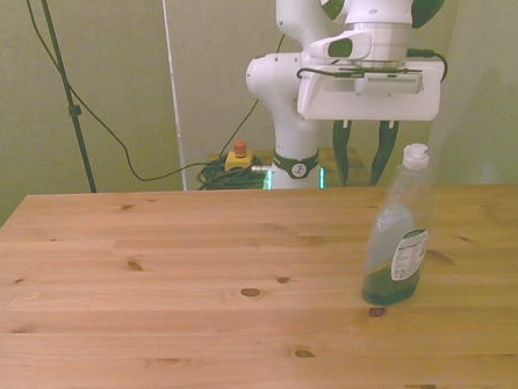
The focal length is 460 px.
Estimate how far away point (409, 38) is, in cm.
59.7
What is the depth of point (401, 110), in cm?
64.2
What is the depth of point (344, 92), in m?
0.628
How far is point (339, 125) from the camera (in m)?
0.651
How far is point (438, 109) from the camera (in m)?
0.644
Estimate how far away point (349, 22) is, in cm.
60.5
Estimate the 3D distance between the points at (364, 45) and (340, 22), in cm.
11.6
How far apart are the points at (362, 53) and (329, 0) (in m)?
0.112
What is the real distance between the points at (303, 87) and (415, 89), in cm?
15.6
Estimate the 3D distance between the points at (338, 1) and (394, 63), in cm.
12.0
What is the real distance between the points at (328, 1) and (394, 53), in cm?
13.2
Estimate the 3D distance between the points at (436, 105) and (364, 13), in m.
0.167
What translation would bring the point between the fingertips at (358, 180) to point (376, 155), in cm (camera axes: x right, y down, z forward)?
2.5, -3.7, -1.1
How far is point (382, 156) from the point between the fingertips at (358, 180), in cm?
5.0
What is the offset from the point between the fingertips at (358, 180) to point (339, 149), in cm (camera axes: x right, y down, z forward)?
-3.6, -4.3, -3.1
